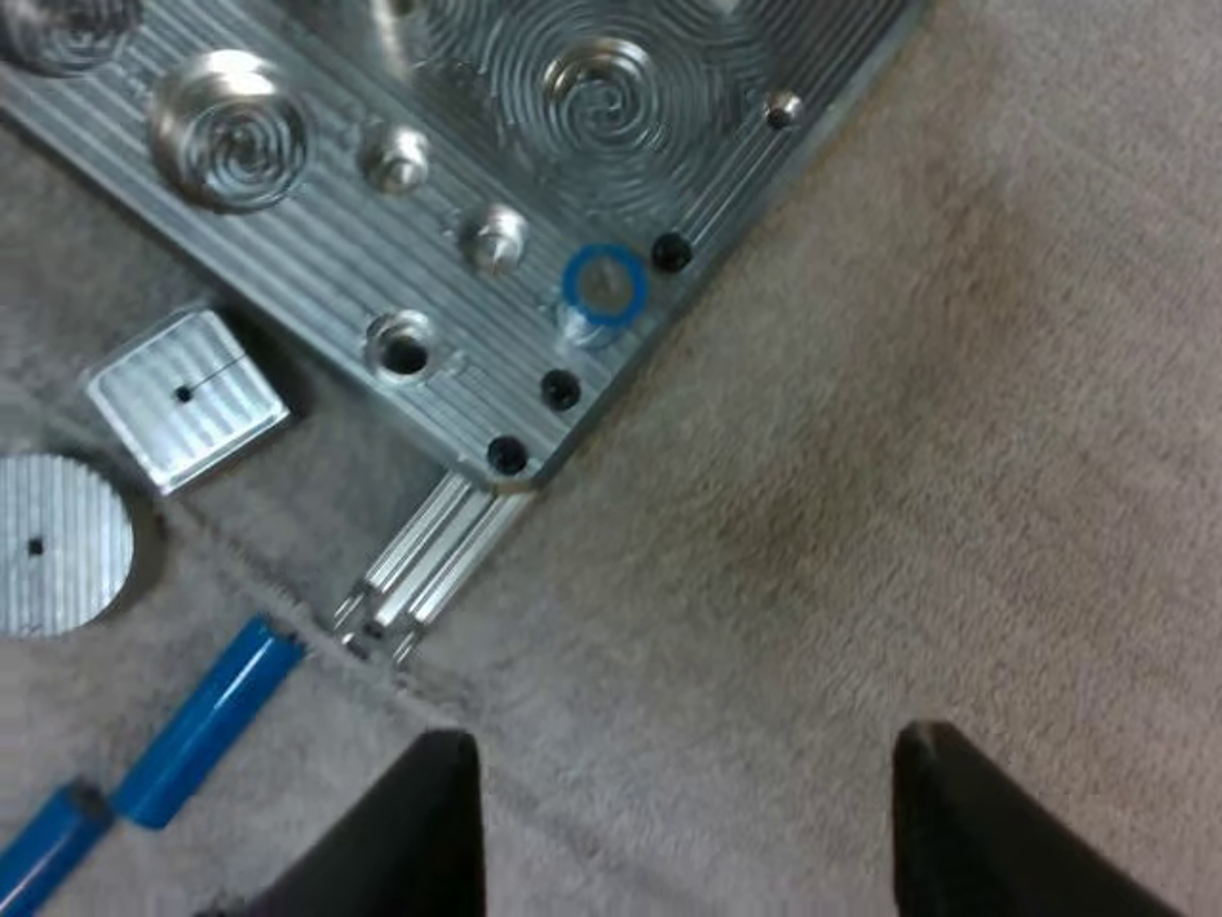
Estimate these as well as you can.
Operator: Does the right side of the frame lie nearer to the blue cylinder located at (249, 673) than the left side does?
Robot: no
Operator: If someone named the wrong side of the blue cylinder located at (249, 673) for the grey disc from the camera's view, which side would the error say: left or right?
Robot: right
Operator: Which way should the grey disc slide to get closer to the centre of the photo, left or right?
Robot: right
